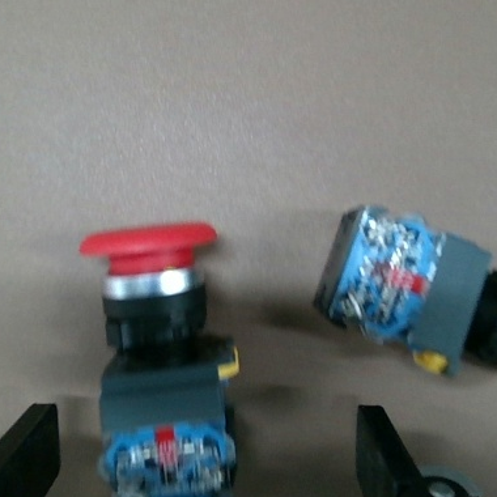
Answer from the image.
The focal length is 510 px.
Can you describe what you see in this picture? Two switch assemblies with blue and grey bodies, one of them topped with a red cap, lie on a plain surface, with dark gripper fingers at the bottom edge.
Given the wrist camera frame, should the end effector be moved up or down to point directly at the red button @ (161,364)? up
To center the gripper on the red button @ (161,364), go left or right? left
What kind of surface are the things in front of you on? They are on a plain, greyish-brown surface.
Calculate the end-effector-frame translation, excluding approach, that aligns the gripper with the spot @ (459,305). Measure in cm. A rough figure will do. Just the number. Count right and down as positive. [+7, -4]
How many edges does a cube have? Twelve edges
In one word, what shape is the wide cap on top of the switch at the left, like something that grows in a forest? Mushroom
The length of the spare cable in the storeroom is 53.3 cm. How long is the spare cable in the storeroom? 53.3 cm
